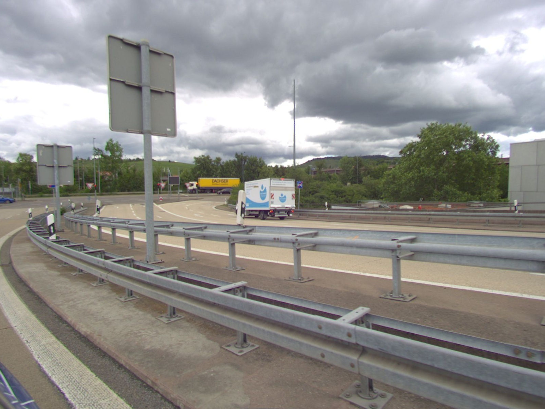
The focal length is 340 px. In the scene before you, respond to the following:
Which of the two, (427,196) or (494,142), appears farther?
(427,196)

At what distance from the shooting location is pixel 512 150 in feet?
198

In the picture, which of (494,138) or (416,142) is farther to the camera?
(416,142)

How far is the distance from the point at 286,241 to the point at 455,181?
192 feet

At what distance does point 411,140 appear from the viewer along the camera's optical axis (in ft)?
189

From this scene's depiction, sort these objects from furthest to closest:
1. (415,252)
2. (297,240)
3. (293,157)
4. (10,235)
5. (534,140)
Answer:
(293,157)
(534,140)
(10,235)
(297,240)
(415,252)

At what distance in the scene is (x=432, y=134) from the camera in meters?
51.2

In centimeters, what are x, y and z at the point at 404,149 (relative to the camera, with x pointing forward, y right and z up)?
(6007, 2321, 942)

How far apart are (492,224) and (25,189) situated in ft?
304

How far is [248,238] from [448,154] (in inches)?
2119

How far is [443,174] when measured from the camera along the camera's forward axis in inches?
2054

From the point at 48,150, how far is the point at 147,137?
34.9 ft

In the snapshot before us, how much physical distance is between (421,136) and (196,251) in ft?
195

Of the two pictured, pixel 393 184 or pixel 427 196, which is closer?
pixel 393 184

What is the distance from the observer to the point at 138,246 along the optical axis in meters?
8.57

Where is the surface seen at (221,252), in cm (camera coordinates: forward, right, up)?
(814, -123, -111)

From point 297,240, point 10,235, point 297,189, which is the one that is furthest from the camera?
point 297,189

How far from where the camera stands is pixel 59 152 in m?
14.0

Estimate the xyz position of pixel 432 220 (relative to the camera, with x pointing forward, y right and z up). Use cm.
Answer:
(1825, 856, -85)

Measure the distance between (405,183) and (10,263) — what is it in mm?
52065

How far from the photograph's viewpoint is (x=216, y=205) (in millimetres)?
60171

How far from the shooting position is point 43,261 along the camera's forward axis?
28.7ft

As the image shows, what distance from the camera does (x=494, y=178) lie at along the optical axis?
2031 inches
